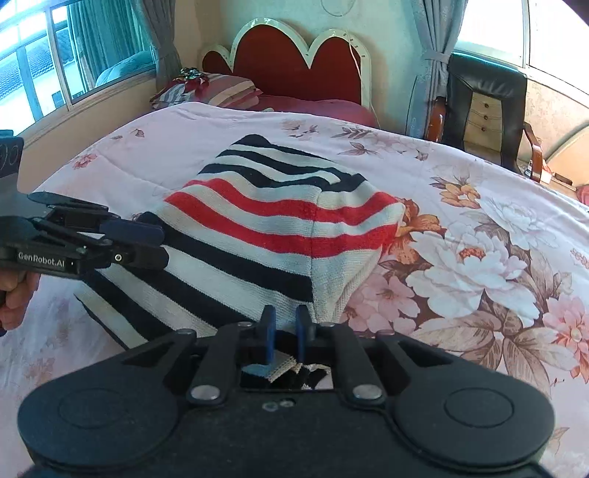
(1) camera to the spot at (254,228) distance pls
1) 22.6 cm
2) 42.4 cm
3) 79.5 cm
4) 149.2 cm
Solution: 1) 22.6 cm
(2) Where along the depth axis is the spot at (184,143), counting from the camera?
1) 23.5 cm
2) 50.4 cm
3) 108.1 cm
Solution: 2) 50.4 cm
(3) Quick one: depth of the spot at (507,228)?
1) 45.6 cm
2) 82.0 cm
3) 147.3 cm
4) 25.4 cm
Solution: 4) 25.4 cm
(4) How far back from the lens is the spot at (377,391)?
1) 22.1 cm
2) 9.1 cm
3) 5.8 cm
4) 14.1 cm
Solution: 3) 5.8 cm
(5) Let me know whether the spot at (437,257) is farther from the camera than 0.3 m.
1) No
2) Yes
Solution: 1) No
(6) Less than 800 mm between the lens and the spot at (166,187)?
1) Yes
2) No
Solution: 1) Yes
